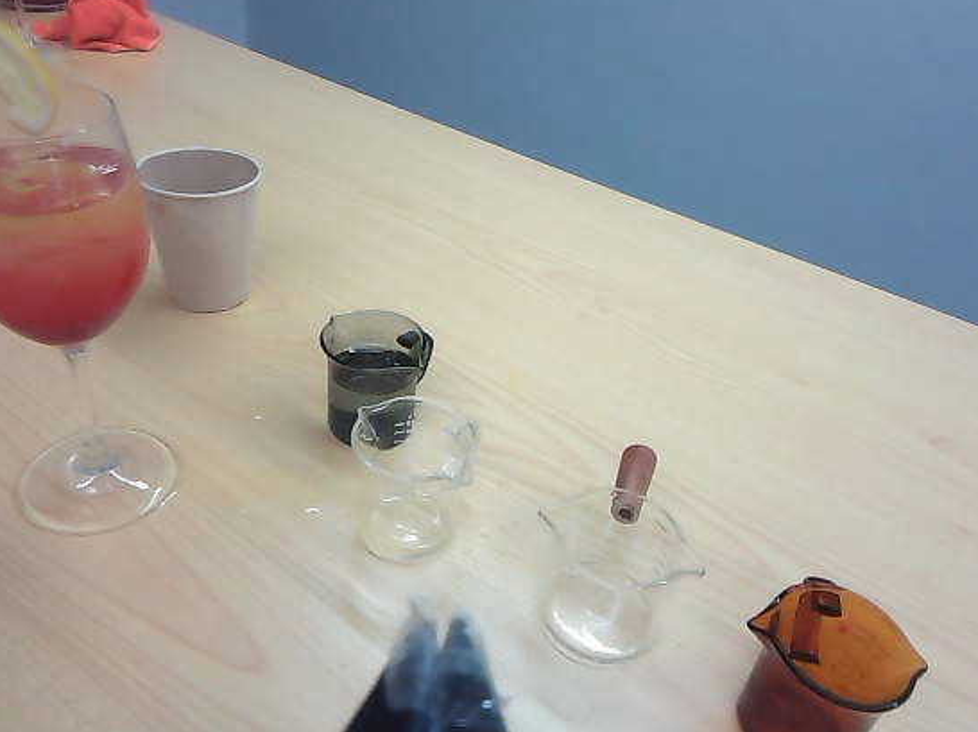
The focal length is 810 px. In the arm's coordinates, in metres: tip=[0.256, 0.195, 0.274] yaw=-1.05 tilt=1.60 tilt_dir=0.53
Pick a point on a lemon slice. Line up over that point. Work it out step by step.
Lemon slice: pixel (9, 61)
Spot straight below the gripper: below the image
Gap right in the image ≈ -0.201 m
Gap up in the image ≈ 0.266 m
Image right, in the arm's axes = (cos(yaw), sin(yaw)) = (cos(-1.05), sin(-1.05)) = (0.498, -0.867)
Image up, in the arm's axes = (-sin(yaw), cos(yaw)) = (0.867, 0.498)
Move = gap right · image right + gap up · image up = -0.201 · (0.498, -0.867) + 0.266 · (0.867, 0.498) = (0.131, 0.307) m
Goal = tip + move = (0.256, 0.195) + (0.131, 0.307) = (0.387, 0.502) m
Length of the move = √(0.131² + 0.307²) = 0.334 m
Lined up before the move (within 0.02 m)? 0.334 ≥ 0.02, so no
